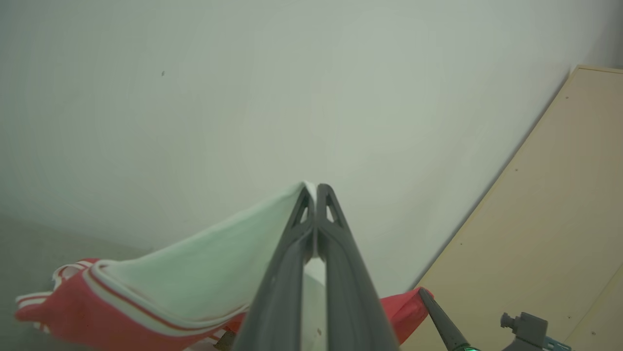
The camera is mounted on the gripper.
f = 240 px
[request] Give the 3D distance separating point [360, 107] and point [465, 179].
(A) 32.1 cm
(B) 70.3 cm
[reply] (B)
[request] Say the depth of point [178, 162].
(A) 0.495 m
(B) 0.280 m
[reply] (A)
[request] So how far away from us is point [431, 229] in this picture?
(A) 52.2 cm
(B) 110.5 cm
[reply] (B)
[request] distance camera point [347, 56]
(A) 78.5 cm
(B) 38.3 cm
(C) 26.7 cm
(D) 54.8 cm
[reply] (D)
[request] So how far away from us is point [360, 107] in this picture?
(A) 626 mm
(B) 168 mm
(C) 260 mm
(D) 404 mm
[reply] (A)
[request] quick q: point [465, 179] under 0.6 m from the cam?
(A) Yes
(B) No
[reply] (B)
